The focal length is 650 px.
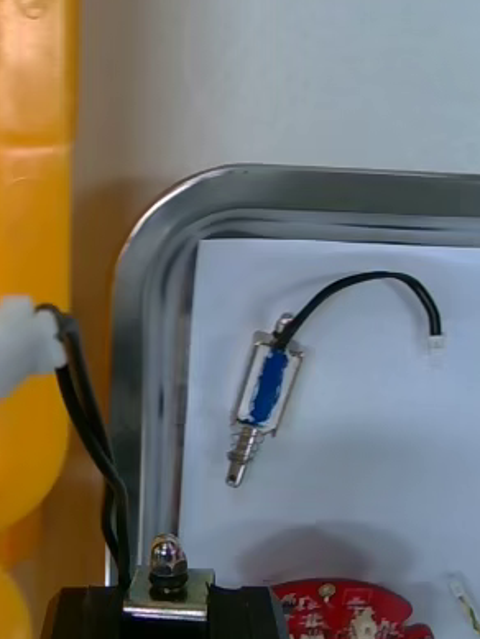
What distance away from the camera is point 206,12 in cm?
19.1

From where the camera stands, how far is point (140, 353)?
0.609 ft

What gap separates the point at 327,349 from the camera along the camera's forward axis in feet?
0.729

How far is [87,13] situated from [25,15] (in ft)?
0.224

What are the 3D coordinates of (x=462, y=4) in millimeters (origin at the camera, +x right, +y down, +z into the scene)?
(68, -97, 204)

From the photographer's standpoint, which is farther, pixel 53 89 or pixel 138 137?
pixel 138 137

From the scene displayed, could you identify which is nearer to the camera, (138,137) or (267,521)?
(138,137)

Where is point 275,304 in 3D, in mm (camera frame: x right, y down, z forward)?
(11, -5, 215)

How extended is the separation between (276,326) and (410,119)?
0.078 m

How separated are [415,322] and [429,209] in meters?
0.052

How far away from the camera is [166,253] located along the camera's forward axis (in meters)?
0.182

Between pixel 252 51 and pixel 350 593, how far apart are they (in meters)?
0.183

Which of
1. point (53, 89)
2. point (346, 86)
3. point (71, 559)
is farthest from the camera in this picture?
point (71, 559)

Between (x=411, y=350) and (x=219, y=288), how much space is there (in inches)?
2.77

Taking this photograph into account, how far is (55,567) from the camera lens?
0.225 metres

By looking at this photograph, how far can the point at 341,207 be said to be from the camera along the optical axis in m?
0.182

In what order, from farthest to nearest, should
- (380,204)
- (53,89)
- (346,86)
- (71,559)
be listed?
(71,559)
(346,86)
(380,204)
(53,89)

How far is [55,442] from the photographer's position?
146 mm

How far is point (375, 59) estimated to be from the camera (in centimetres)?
20.3

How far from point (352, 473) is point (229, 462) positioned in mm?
45

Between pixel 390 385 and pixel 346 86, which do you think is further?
pixel 390 385

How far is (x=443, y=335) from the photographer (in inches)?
9.00

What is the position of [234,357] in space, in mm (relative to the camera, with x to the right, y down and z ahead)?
(-2, 13, 217)
